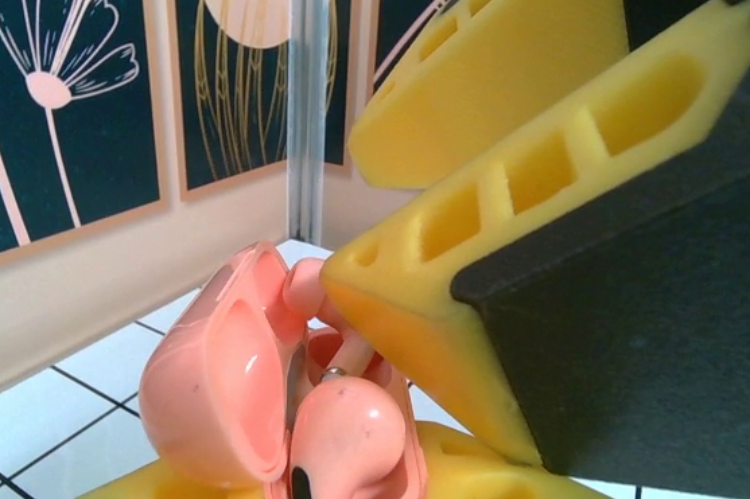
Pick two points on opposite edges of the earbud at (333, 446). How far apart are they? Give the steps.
True size ~ 1.6 cm
Opposite edges: (290, 446), (403, 446)
Size in the image = 403 - 290 = 113 px
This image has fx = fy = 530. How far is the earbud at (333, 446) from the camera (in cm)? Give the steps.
Depth = focal length * true size / size in the image = 530 * 1.6 / 113 = 7.5 cm
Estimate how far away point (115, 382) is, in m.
0.491
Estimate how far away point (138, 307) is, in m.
0.627
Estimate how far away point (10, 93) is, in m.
0.447
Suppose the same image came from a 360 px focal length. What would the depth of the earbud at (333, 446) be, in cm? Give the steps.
Depth = focal length * true size / size in the image = 360 * 1.6 / 113 = 5.1 cm
